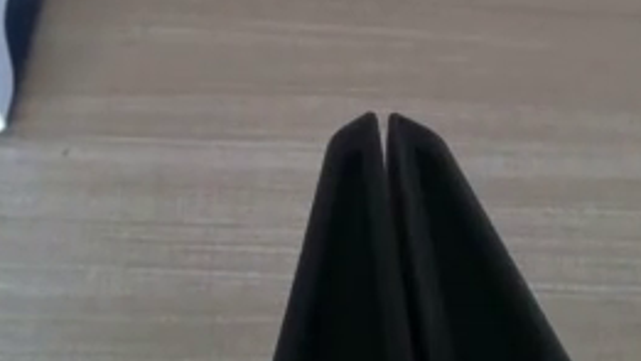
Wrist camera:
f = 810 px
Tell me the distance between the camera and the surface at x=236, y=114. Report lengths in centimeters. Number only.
39.9
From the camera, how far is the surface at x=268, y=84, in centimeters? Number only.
40.9
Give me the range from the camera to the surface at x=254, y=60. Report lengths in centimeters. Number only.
41.8
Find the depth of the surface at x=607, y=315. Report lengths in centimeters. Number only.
34.7
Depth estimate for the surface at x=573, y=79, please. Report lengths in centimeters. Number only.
41.2
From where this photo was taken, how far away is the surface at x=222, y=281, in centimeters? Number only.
35.2
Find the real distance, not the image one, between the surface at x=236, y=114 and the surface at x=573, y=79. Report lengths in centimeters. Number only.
17.3
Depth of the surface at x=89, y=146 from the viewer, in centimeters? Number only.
38.9
